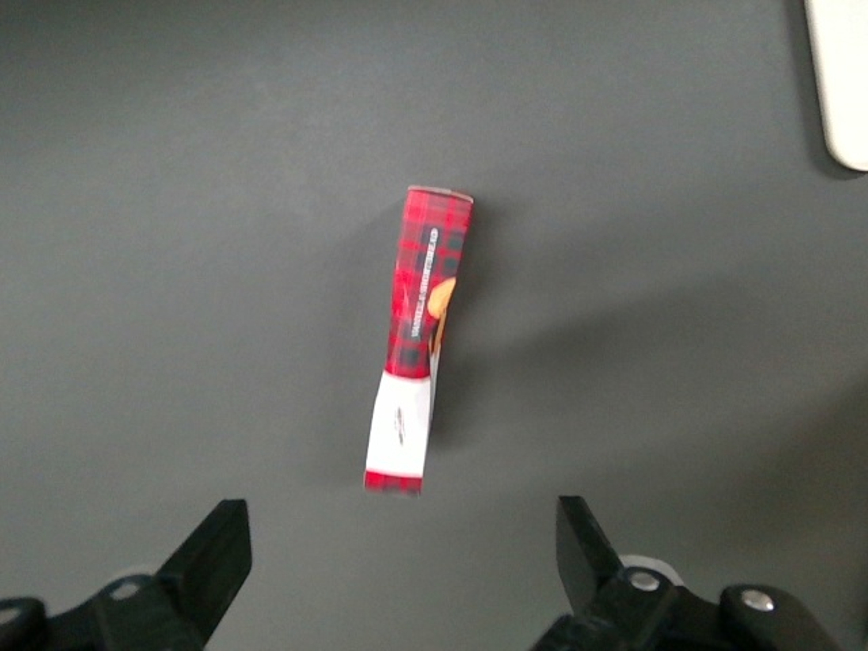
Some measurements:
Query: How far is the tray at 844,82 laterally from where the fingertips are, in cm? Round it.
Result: right by 31 centimetres
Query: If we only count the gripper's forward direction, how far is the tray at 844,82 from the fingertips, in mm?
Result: approximately 256 millimetres
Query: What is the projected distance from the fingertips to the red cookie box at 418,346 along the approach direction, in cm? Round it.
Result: approximately 17 centimetres
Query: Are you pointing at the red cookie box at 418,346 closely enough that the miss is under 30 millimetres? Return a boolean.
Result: true
